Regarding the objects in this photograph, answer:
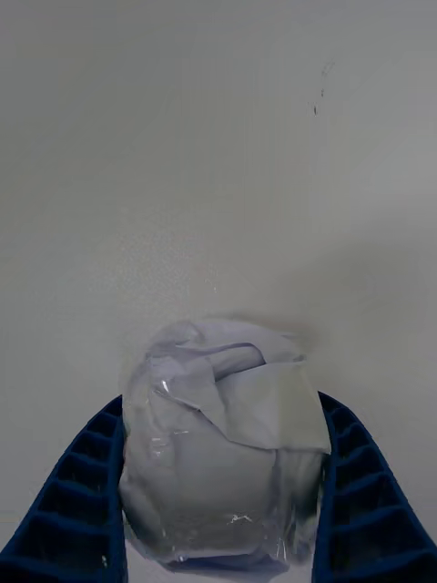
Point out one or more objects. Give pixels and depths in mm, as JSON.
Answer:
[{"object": "trash", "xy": [223, 446], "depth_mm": 89}]

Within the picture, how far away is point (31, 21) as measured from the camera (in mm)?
152

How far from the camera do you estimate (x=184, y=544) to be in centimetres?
9.1

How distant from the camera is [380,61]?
15.1cm

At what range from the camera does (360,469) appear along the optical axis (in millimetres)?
98

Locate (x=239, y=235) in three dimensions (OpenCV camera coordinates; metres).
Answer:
(0.011, -0.025, 0.152)

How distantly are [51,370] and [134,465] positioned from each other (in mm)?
79

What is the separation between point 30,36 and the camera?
0.152 metres

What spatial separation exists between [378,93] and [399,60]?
17 mm

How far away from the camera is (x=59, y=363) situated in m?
0.153

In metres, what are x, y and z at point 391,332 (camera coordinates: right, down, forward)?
(0.075, 0.016, 0.151)

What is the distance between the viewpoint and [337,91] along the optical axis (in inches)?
5.94

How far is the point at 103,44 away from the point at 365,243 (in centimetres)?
14.1

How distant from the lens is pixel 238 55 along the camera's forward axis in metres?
0.151

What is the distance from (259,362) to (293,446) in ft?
0.085
